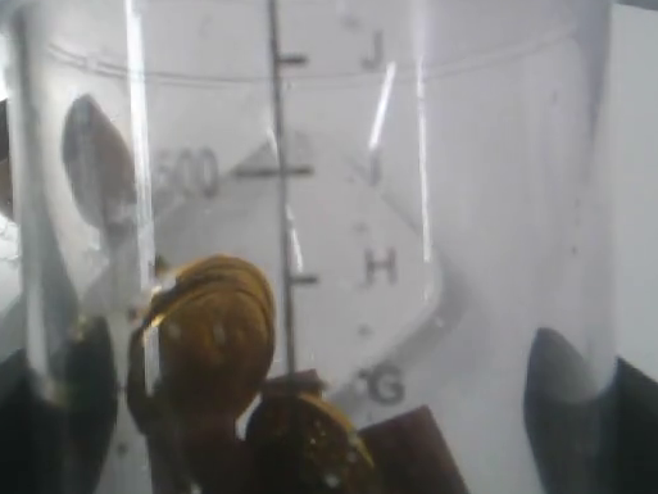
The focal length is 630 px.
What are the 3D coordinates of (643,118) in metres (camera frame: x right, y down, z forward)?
(0.191, -0.078, 0.390)

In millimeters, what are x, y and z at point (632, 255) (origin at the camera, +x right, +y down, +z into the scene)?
(159, 4, 338)

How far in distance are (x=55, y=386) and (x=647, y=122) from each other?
385mm

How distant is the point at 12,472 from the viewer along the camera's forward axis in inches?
3.34

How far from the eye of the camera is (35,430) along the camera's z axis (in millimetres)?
92

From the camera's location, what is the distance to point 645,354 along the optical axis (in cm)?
30.6

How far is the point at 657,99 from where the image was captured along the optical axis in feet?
1.299

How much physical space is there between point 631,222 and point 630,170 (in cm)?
3.8

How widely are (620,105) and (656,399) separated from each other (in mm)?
354

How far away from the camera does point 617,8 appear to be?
1.494 feet

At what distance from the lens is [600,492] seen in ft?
0.317

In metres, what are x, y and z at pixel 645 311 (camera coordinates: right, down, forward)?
(0.156, 0.031, 0.319)

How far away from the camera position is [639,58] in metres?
0.420

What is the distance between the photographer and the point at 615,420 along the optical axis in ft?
0.304

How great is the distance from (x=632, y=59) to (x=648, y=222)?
13.6cm

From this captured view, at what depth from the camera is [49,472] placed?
9.7 cm
